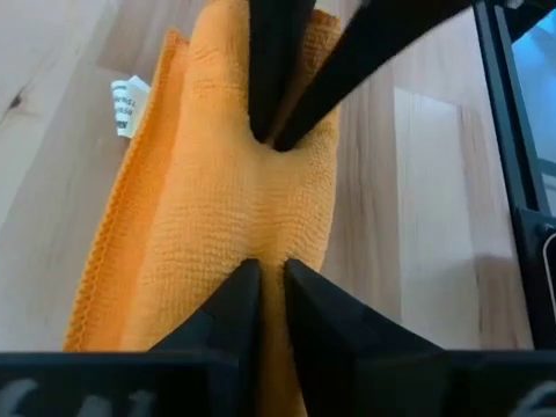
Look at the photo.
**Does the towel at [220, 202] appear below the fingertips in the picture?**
no

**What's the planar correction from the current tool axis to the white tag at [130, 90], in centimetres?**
4.3 to the left and 5.1 up

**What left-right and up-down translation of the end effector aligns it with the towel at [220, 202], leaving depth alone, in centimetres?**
1.4 to the left and 2.2 up

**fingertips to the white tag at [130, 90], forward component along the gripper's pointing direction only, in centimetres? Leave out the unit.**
2.8

